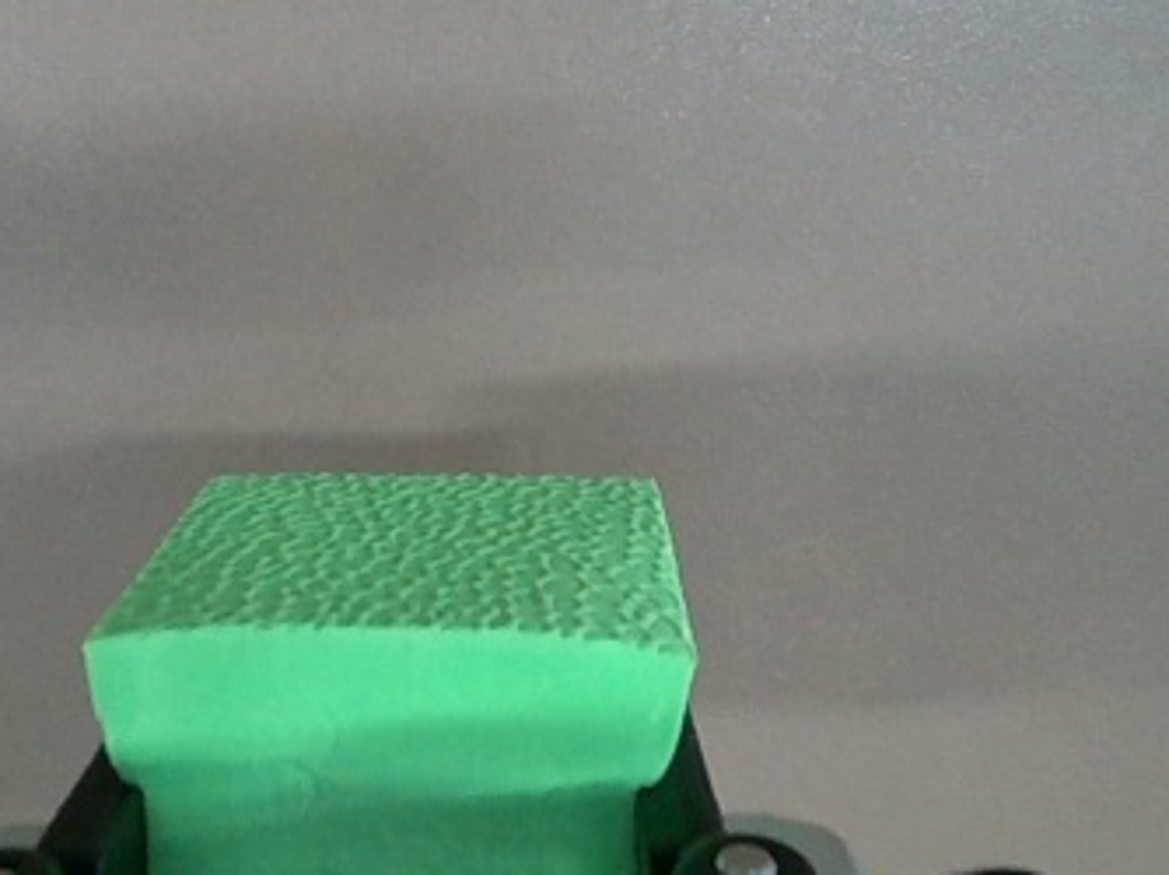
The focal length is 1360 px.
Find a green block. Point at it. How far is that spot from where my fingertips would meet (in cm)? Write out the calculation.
Where the fingertips would meet: pixel (406, 747), depth ≈ 16.4 cm
Green block: pixel (390, 694), depth ≈ 12.8 cm
Forward = object depth − fingertip depth = 12.8 − 16.4 = -3.6 cm
Right of the fingertips ≈ 0.1 cm
Down from the fingertips ≈ -1.8 cm
Straight-line distance = √(forward² + right² + down²) = √((-3.6)² + 0.1² + (-1.8)²) = 4.0 cm
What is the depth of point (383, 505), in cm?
16.5
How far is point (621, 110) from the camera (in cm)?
23.0
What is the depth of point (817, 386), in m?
0.237
